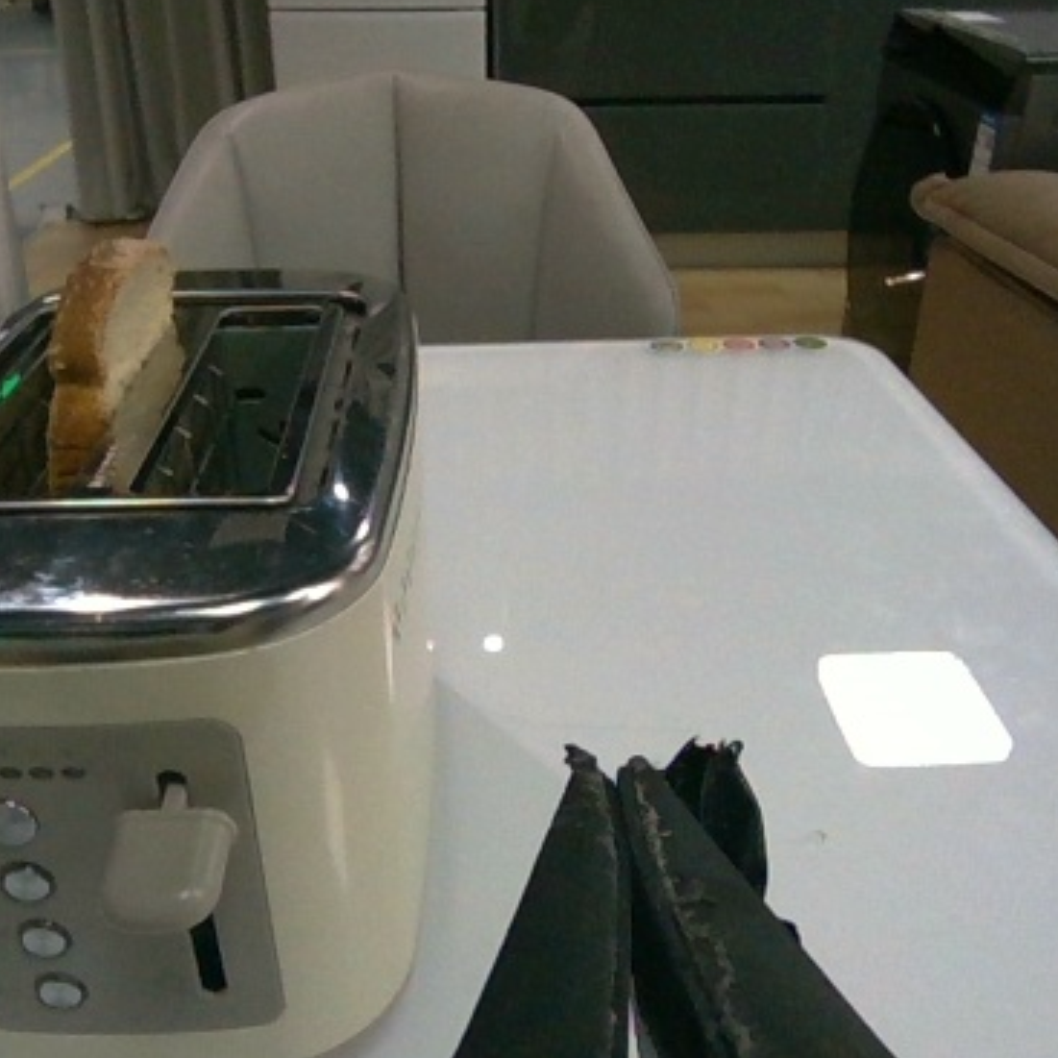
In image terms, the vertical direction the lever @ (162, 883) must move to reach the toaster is up.
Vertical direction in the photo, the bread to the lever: down.
